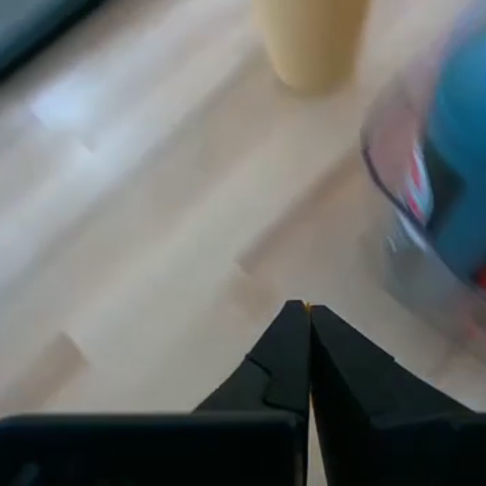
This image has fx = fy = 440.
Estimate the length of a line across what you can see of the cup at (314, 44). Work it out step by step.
Physical span ≈ 5.8 cm
Edges: (265, 44), (360, 44)
Span in pixels = 360 - 265 = 95 px
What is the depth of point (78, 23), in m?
0.34
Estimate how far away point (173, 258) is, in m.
0.26
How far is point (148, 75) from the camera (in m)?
0.31
